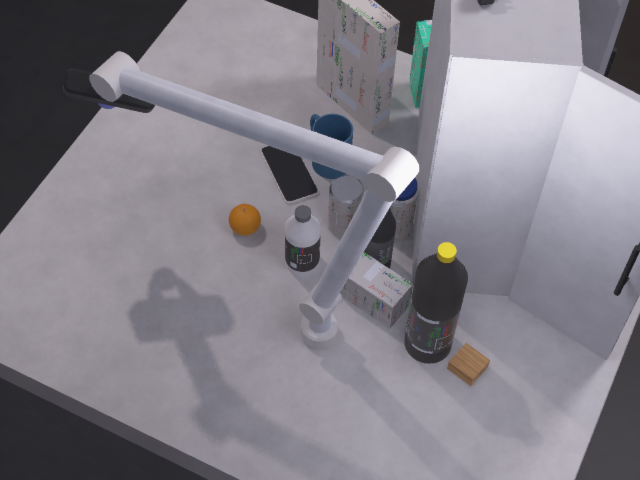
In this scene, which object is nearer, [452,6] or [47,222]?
[452,6]

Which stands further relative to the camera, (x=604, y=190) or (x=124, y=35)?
(x=124, y=35)

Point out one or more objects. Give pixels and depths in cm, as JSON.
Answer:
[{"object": "box", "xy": [357, 58], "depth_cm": 221.6}, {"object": "bottle", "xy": [435, 305], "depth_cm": 187.5}]

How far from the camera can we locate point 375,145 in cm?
232.8

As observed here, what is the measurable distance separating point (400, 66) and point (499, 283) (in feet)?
1.983

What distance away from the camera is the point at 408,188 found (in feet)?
6.832

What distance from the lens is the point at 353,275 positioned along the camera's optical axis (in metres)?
2.056

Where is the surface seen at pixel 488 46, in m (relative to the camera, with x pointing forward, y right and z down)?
(1.620, 0.244, -0.280)

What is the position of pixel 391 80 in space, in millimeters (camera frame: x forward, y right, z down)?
(2245, 143, -319)

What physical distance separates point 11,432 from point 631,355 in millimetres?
1549

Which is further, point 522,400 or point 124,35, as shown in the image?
point 124,35

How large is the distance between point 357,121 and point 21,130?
117.0 cm

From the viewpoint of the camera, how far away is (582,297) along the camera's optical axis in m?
1.967

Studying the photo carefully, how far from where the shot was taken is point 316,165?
89.14 inches

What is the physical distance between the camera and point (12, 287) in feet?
6.954

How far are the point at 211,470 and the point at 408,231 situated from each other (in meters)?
0.755

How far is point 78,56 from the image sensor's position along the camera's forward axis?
3.258 metres

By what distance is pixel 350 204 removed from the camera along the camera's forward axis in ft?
6.894
